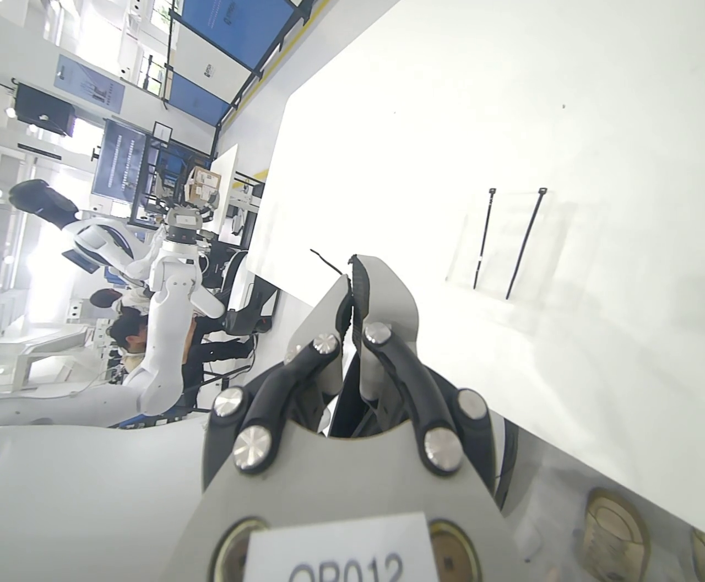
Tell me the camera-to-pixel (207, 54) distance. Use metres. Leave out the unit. 3.291
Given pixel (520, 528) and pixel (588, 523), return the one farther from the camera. pixel (520, 528)
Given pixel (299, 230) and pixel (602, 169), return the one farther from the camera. pixel (299, 230)
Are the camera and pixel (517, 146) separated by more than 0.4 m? no
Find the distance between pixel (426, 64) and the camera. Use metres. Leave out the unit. 0.387
